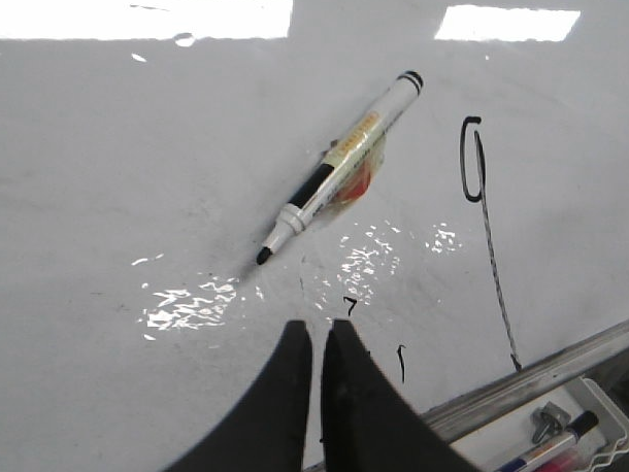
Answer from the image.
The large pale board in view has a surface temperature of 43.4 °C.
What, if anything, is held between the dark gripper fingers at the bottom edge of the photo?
Nothing is held between the gripper fingers.
Need depth of the point at column 392, row 105 from the camera.
29.9 cm
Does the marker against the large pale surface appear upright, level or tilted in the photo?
Tilted diagonally
Say which is nearer to the lens: the tray located at column 599, row 439 or the point at column 282, row 47.
the point at column 282, row 47
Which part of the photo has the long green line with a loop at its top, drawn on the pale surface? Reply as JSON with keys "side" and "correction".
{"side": "right", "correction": "The line with the loop is black, not green."}
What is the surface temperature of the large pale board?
43.4 °C
